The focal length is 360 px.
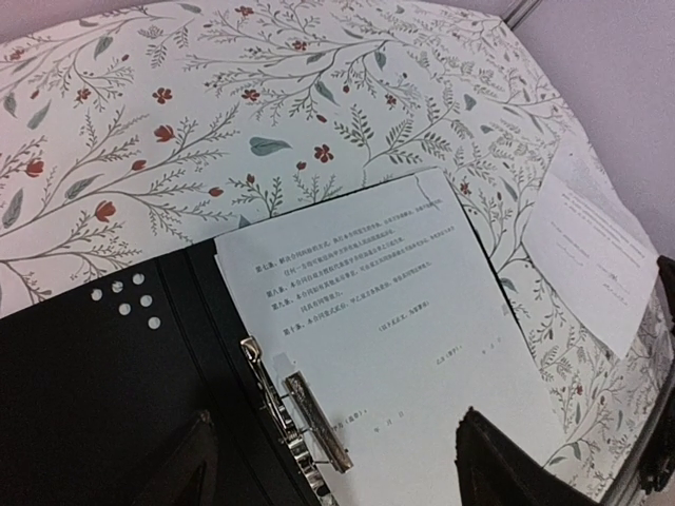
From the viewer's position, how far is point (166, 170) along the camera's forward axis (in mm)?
234

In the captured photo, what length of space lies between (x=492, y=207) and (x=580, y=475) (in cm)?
31.3

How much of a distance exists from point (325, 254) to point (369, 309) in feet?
0.16

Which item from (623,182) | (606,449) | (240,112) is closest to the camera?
(240,112)

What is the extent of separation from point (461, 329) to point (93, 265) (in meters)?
0.27

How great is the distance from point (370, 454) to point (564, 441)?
0.23 m

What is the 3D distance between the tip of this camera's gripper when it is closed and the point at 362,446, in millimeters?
147

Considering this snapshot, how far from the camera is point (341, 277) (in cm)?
25.0

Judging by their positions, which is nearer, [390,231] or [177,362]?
[177,362]

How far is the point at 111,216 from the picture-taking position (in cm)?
21.0

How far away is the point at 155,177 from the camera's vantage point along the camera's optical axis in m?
0.23

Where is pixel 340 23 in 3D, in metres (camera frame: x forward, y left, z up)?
(0.353, -0.006, 0.254)

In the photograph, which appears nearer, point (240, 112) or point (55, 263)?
point (55, 263)

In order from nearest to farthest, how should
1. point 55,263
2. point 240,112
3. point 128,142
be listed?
point 55,263
point 128,142
point 240,112

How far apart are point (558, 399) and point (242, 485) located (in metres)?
0.30

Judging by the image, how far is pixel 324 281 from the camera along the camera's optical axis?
9.62 inches

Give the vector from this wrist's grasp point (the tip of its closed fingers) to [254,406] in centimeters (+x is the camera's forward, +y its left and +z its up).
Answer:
(11.0, 4.9, -4.5)

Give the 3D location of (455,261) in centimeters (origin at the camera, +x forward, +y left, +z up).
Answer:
(28.9, -10.0, -1.2)

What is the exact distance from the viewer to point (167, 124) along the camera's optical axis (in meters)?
0.24

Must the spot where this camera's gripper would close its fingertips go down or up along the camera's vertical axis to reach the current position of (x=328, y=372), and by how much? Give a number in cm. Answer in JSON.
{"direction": "down", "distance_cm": 2.8}

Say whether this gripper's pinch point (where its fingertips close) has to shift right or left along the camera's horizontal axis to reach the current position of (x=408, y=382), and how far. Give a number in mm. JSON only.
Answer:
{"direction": "right", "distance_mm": 52}

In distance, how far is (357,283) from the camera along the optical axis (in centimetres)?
25.2

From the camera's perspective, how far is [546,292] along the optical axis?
32.5 centimetres

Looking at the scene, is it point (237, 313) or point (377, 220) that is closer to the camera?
point (237, 313)

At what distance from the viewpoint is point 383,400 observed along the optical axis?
9.06 inches

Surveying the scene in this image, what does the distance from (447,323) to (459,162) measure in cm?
16.3

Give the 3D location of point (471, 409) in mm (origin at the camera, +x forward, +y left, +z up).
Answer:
(250, -108, -127)
